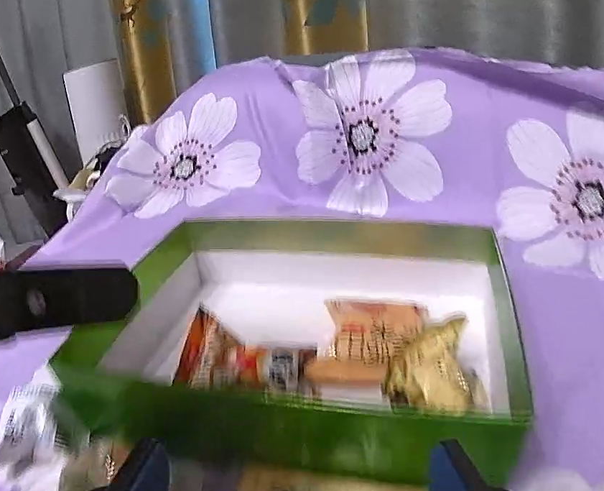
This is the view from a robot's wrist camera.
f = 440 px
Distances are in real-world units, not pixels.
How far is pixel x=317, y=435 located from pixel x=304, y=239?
It's about 7.9 inches.

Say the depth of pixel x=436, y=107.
It's 20.5 inches away.

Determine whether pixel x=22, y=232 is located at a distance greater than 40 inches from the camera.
yes

